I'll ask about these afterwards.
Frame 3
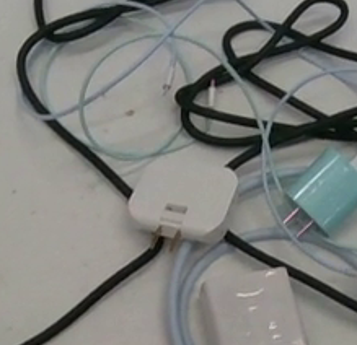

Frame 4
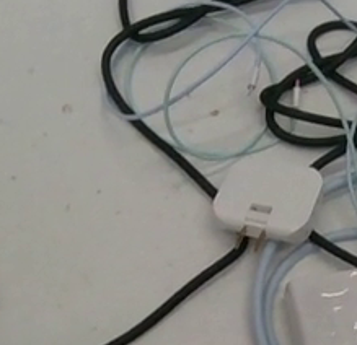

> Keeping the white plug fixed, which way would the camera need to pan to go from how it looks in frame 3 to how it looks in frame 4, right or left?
left
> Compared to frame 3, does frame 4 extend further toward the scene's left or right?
left
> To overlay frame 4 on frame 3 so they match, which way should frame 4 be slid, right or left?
left
